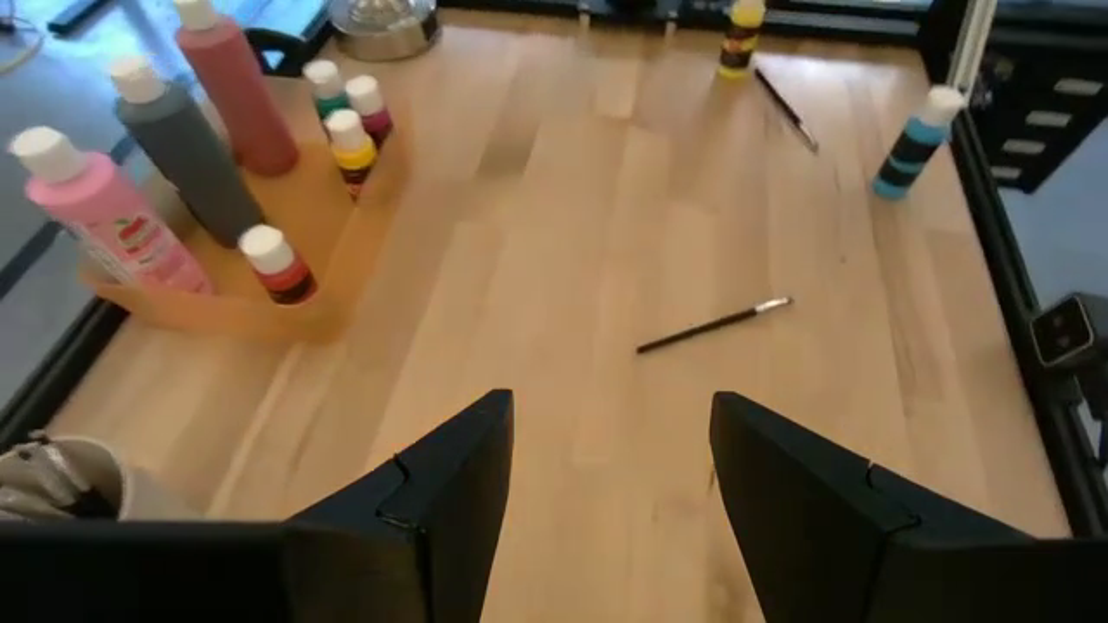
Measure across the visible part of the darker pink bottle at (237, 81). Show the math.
Actual size ≈ 4.8 cm
Endpoints: (208, 96), (259, 71)
Size in the image = √((259 - 208)² + (96 - 71)²) = 57 px
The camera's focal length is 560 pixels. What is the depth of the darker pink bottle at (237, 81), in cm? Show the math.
Distance from the camera = focal length · actual size / size in the image = 560 · 4.8 / 57 = 47.2 cm
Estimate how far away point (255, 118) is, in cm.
50.2
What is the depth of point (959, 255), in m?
0.49
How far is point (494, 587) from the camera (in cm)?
34.6
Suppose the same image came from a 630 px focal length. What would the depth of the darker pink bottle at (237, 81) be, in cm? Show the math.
Distance from the camera = focal length · actual size / size in the image = 630 · 4.8 / 57 = 53.1 cm
